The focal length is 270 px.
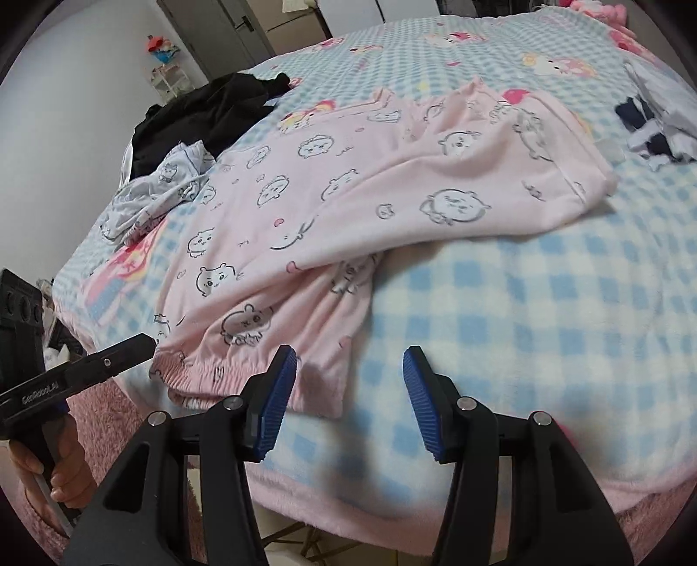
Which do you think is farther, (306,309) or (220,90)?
(220,90)

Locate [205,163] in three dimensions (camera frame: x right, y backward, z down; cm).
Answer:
(-23.3, -36.4, -19.9)

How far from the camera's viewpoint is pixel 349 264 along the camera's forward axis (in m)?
0.157

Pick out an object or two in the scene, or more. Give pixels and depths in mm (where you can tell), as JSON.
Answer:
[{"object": "door", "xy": [235, 31]}, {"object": "blue-and-white checked blanket", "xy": [545, 305], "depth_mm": 106}, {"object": "black garment", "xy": [204, 113], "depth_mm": 386}, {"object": "dark-and-white garment", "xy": [654, 126]}]

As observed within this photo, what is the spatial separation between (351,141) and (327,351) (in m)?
0.212

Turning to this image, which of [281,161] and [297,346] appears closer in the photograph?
[297,346]

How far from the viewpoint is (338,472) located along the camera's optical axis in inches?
4.38

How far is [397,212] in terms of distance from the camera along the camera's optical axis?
159 mm

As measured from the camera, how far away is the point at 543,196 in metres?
0.132

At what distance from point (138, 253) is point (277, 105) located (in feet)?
1.263

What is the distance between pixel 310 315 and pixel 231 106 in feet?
1.482

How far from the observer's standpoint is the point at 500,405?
0.318 feet

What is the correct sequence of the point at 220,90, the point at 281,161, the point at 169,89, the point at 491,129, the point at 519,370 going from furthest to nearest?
1. the point at 169,89
2. the point at 220,90
3. the point at 281,161
4. the point at 491,129
5. the point at 519,370

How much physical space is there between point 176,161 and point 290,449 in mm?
431

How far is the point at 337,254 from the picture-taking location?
0.492 ft

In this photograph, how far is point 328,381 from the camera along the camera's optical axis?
0.132m

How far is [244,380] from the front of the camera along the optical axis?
0.142m

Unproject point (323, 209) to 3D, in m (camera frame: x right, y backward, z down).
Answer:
(-0.017, -0.181, -0.052)
